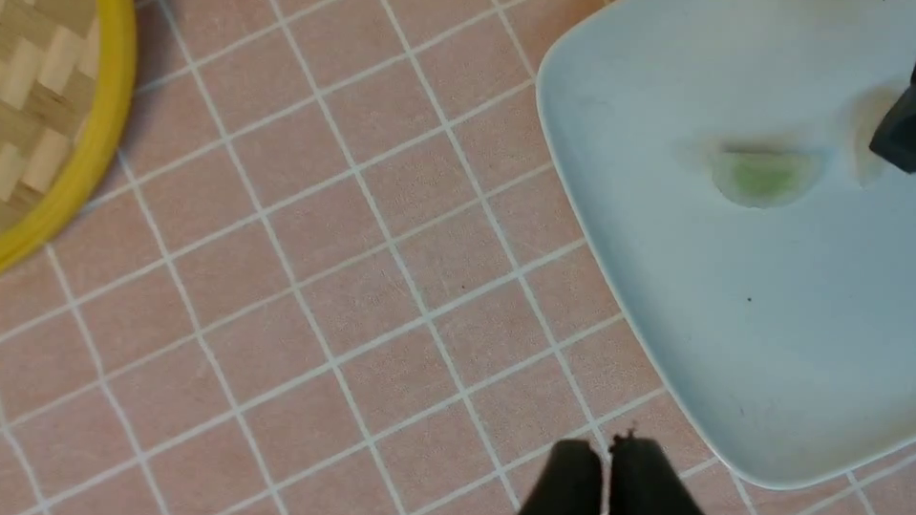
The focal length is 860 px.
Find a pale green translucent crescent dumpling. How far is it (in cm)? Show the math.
Position in the image: (764, 180)
Edges: (713, 179), (817, 179)
Size in the image = 817 − 713 = 104 px
True size ≈ 5.1 cm
Depth = focal length × true size ÷ size in the image = 860 × 5.1 ÷ 104 = 42.2 cm
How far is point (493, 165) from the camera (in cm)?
41.0
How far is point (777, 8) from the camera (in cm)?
41.4
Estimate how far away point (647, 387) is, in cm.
40.0
